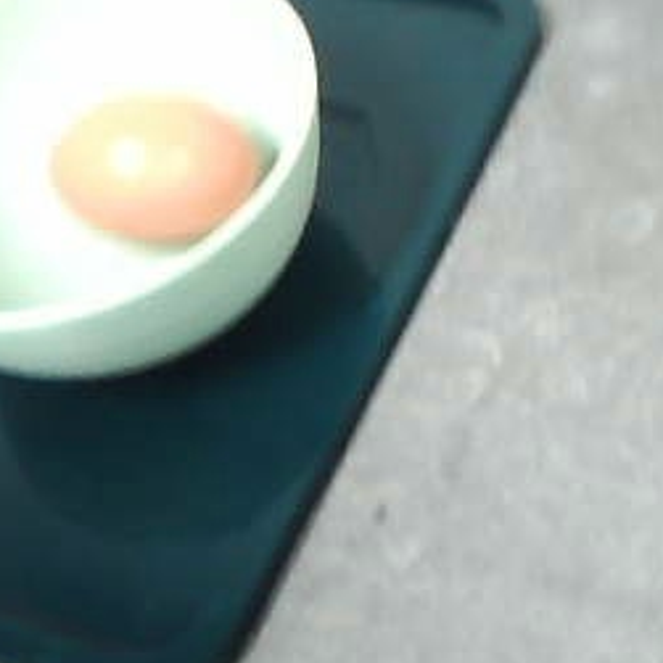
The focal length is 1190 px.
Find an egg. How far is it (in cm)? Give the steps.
Position in the image: (151, 167)
Endpoints: (157, 96), (157, 241)
Apparent size = 241 - 96 = 145 px
Real size ~ 4.3 cm
Depth = focal length * real size / apparent size = 1190 * 4.3 / 145 = 35.3 cm
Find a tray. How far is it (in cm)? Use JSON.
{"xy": [85, 532], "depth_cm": 31.7}
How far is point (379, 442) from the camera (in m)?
0.324
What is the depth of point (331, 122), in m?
0.381
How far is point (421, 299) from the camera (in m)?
0.346
